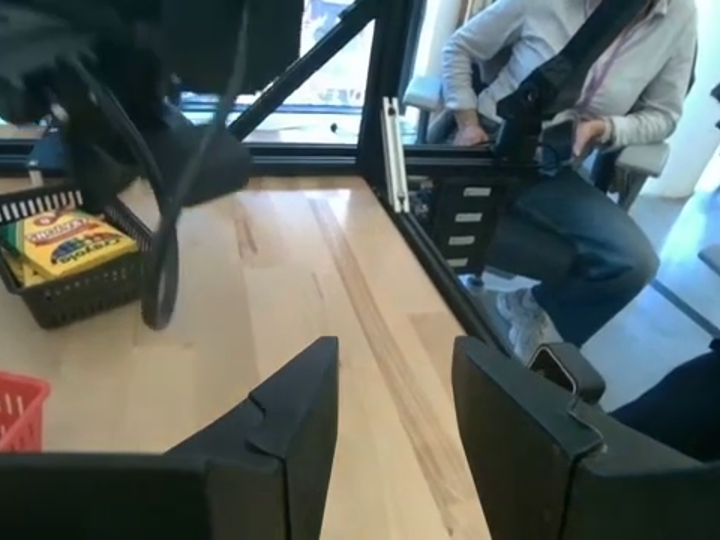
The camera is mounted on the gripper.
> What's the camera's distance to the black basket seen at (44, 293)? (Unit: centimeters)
34.6 centimeters
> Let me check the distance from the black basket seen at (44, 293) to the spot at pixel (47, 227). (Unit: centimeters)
8.9 centimeters
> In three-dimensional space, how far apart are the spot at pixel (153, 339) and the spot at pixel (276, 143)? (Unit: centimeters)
39.6 centimeters
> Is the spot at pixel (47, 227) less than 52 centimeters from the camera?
yes
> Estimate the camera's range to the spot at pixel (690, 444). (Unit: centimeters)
72.6 centimeters
